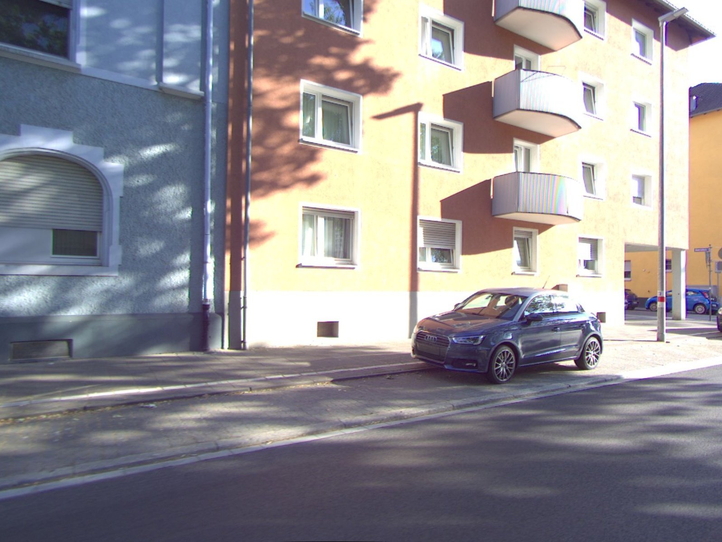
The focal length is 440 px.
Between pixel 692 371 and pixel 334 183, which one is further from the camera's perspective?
pixel 334 183

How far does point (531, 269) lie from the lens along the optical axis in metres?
14.3

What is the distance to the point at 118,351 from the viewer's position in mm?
7775

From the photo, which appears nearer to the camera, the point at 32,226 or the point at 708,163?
the point at 32,226

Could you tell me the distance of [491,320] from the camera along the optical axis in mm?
7182

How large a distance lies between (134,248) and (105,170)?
1411 millimetres

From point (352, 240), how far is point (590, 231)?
995 cm

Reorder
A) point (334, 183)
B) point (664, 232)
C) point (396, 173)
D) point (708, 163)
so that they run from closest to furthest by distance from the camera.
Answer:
point (334, 183) → point (396, 173) → point (664, 232) → point (708, 163)

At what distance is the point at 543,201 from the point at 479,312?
6.66 meters

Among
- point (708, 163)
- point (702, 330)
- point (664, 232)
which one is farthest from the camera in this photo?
point (708, 163)

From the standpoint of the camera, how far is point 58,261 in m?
7.42

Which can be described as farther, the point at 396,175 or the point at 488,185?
the point at 488,185

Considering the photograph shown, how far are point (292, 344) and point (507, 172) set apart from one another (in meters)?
7.66

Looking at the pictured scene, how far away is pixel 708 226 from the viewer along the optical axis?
30.2 m

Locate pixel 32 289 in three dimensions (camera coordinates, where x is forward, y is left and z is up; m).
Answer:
(7.12, 5.49, -0.30)

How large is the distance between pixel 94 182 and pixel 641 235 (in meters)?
18.8

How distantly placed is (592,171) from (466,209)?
699 cm

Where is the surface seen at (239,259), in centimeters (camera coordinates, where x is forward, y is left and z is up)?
(901, 251, 23)

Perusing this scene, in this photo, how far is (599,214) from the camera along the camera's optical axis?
16444 millimetres

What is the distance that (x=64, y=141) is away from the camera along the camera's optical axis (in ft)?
24.2

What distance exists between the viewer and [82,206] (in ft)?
25.4

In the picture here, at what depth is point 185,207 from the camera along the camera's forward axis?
335 inches

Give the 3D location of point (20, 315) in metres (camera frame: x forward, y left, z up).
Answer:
(7.00, 5.61, -0.71)
